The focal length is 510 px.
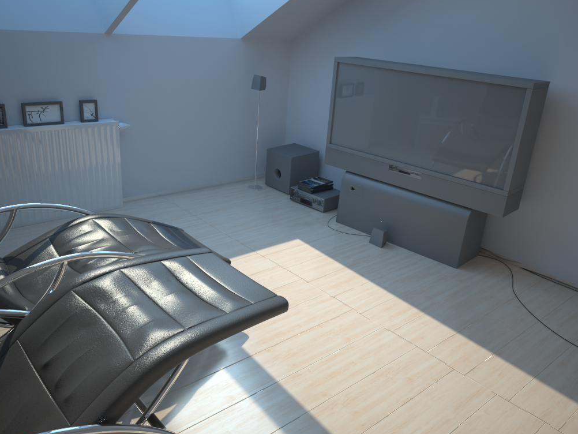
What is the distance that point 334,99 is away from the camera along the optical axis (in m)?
4.52

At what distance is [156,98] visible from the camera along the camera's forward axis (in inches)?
186

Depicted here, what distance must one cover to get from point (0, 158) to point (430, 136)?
3293 millimetres

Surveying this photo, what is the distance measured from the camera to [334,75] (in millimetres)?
4441

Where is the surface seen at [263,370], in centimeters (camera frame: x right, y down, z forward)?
(-13, 80, 269)

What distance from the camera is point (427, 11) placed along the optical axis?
14.0ft

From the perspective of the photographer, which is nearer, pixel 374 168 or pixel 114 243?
pixel 114 243

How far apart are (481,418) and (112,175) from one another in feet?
11.5

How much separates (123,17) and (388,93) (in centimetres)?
219

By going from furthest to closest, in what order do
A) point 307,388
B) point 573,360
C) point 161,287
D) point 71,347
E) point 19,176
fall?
1. point 19,176
2. point 573,360
3. point 307,388
4. point 161,287
5. point 71,347

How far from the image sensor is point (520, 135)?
3479 millimetres

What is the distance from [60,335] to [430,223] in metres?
2.97

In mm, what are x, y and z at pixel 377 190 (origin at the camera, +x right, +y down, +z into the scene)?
(757, -229, 4367)

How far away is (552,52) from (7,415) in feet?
12.6

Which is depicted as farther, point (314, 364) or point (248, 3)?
point (248, 3)

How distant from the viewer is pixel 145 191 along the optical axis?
4950 mm

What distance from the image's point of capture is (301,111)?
5.65 metres

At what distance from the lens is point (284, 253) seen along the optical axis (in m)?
4.03

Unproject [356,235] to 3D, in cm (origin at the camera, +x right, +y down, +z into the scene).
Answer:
(59, 16, 448)

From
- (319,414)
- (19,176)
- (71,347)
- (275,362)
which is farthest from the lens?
(19,176)

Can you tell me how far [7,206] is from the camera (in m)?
2.78

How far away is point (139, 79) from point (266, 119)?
1.56 meters

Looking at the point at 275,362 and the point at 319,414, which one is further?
the point at 275,362
